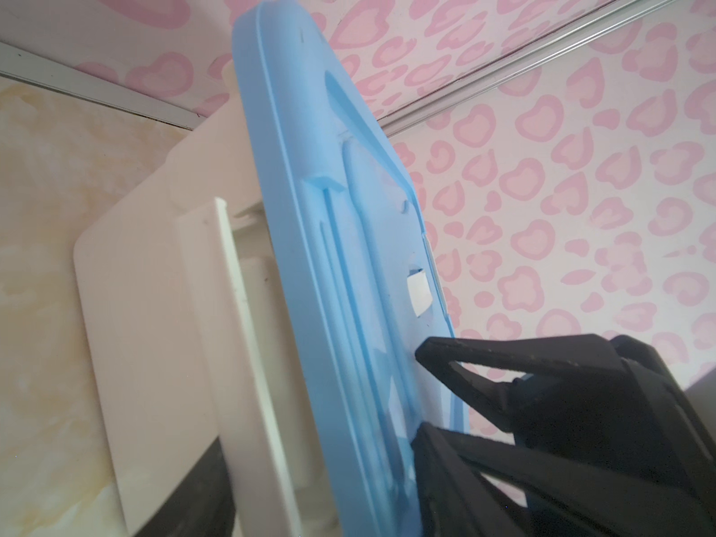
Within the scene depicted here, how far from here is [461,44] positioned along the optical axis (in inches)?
17.59

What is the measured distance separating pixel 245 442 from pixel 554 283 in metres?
0.679

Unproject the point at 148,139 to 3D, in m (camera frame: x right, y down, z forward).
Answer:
(-0.182, -0.104, 0.240)

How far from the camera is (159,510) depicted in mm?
58

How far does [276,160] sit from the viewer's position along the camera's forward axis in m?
0.085

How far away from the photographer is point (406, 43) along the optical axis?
0.385m

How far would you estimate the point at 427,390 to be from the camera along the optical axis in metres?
0.159

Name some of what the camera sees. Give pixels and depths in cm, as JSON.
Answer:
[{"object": "raised white latch", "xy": [229, 336], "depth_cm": 7.4}, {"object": "lid", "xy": [326, 279], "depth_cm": 8.5}]

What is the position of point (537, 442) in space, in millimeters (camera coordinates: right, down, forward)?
(89, 82, 161)

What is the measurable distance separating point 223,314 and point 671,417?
6.44 inches

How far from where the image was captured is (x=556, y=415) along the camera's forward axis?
0.156 m

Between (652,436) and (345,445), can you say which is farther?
(652,436)

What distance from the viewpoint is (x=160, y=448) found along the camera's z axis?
13.9cm

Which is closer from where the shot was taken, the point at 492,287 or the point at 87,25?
the point at 87,25

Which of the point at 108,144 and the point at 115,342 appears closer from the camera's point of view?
the point at 115,342

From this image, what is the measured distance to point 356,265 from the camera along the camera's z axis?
111 mm

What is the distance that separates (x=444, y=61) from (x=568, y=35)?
216 mm

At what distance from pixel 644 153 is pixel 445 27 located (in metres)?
0.410
